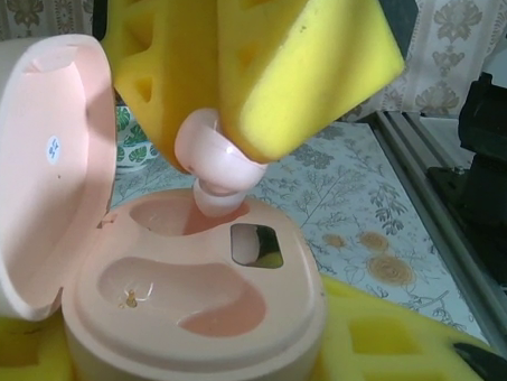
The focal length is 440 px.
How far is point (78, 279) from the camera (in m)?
0.071
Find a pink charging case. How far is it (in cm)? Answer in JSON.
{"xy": [190, 308], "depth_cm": 6.9}
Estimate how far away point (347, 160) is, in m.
0.571
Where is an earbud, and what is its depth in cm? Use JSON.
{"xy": [225, 174], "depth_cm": 8.0}
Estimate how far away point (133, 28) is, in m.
0.101
